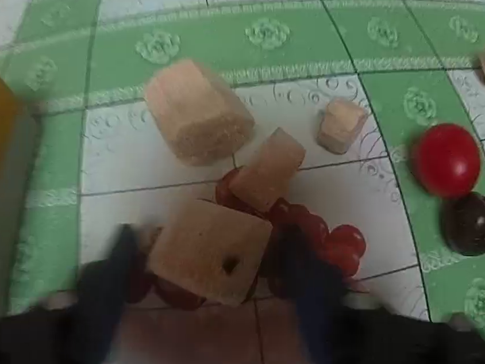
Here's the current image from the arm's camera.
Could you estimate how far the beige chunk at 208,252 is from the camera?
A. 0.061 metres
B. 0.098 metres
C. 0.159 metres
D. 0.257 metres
B. 0.098 metres
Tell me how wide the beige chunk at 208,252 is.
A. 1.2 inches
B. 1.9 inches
A. 1.2 inches
